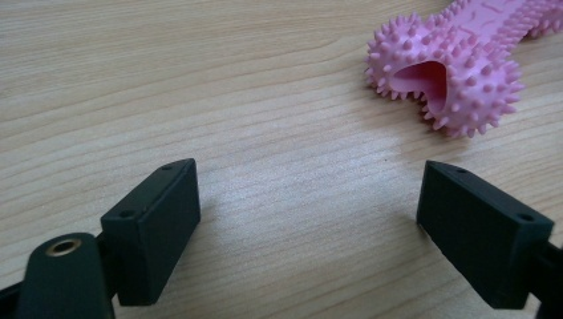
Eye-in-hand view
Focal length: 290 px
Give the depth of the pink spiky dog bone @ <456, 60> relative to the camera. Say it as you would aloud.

one hundred seven millimetres

